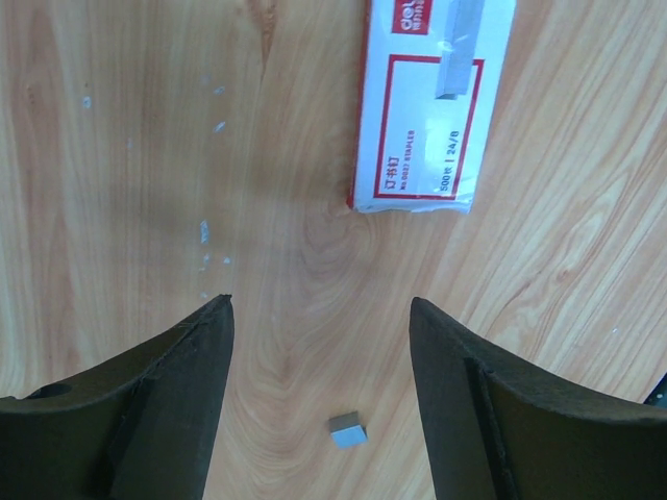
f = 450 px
Estimate the distance from the camera to the spot at pixel x=492, y=24. In millimeters, please.
121 mm
How much is the distance from the red-and-white box at x=427, y=104 to the staples at x=347, y=429, in millimeters?
143 mm
Which object, the red-and-white box at x=427, y=104 or the staples at x=347, y=429, has more distance to the camera?
the staples
I'm wondering how far the spot at pixel x=546, y=26 is from the spot at pixel x=617, y=120. In millimeters, please.
41 mm
